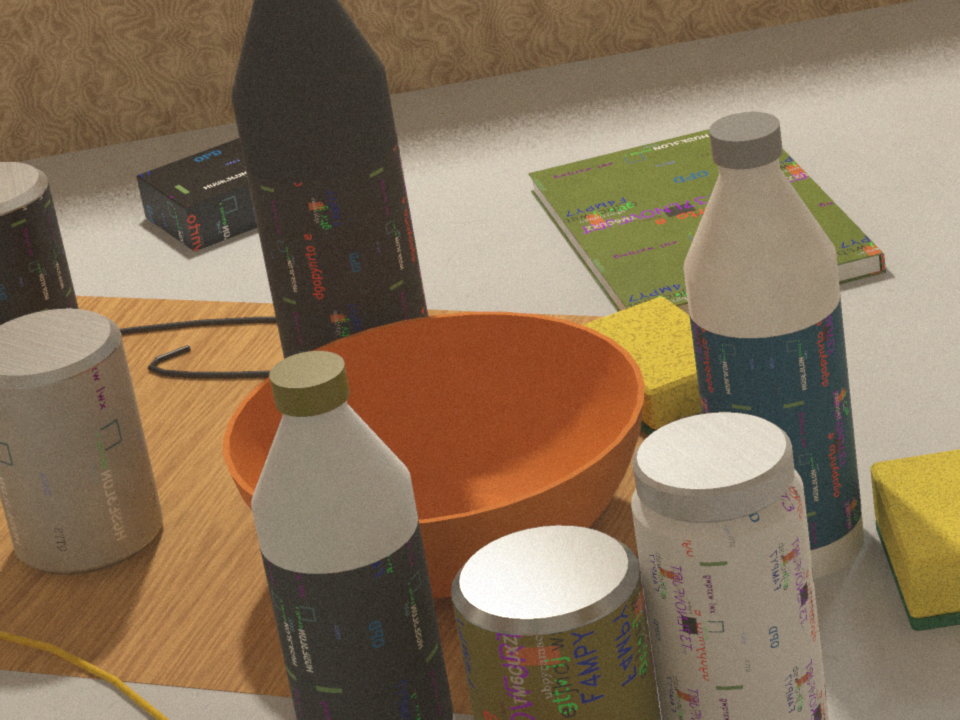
**how far past the bowl at pixel 479,424 is the box at pixel 200,196, depth-wise
Reply in plain English.**
Close to 0.9 feet.

**Compute the depth of the bottle at pixel 776,326 in camera coordinates. Reply in plain English.**
That's 4.0 feet.

**Find the distance between point 453,670 and the camera. Reply in plain English.**
Approximately 4.2 feet.

**State how much farther from the camera point 4,665 is than point 583,673. Reply in plain English.**
Just about 0.7 feet.

**Estimate the distance from the camera to point 821,574. Reply in plain English.**
The camera is 4.2 feet from point 821,574.

**For this image, determine the depth of point 127,209. Reply in plain English.**
Roughly 5.8 feet from the viewpoint.

**What is the depth value of point 609,609? Reply in plain English.**
About 3.6 feet.

